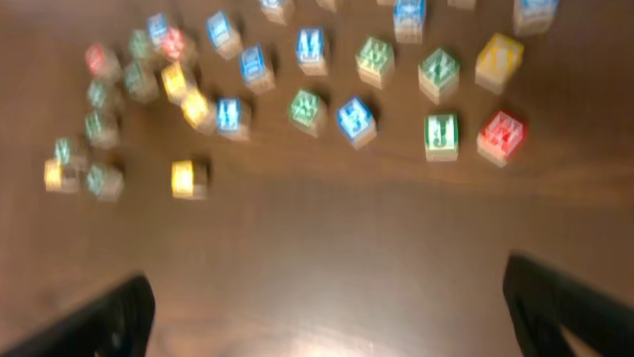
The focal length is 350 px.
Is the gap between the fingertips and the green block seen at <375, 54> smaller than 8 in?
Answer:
no
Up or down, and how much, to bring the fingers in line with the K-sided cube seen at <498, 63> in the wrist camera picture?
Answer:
up: 0.9 in
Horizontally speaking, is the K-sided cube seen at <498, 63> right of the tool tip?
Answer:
yes
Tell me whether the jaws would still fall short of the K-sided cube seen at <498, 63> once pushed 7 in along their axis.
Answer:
yes
